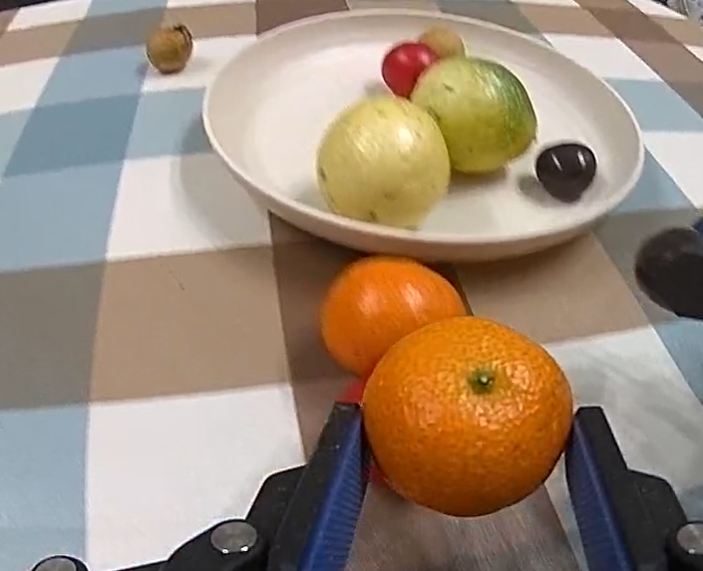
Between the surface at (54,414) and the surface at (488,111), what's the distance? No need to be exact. 19 cm.
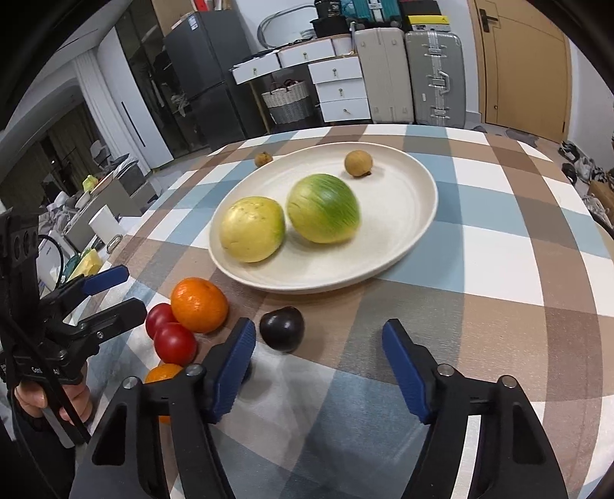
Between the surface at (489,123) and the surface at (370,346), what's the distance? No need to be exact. 218 cm.
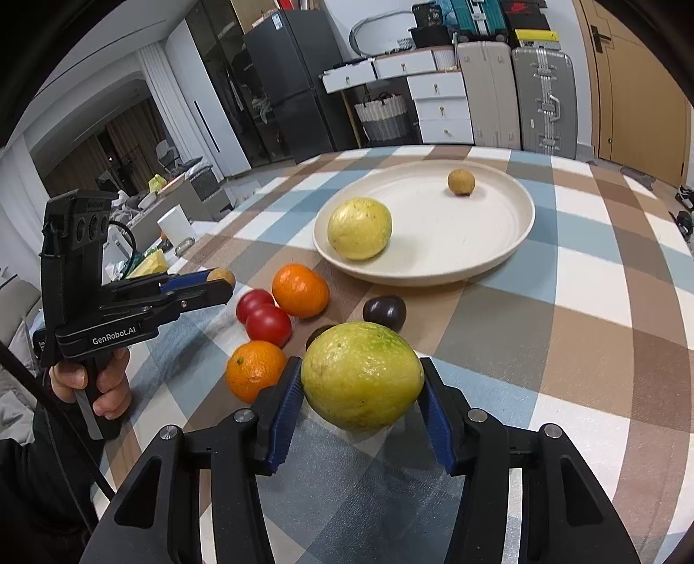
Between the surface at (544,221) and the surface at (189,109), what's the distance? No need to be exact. 373 cm.
